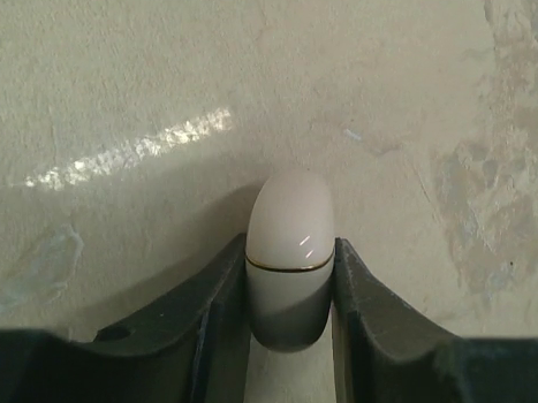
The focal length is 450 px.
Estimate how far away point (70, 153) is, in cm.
12.6
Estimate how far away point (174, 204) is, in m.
0.141
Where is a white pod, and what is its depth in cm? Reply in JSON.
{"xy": [290, 241], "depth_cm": 11.5}
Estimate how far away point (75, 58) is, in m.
0.129
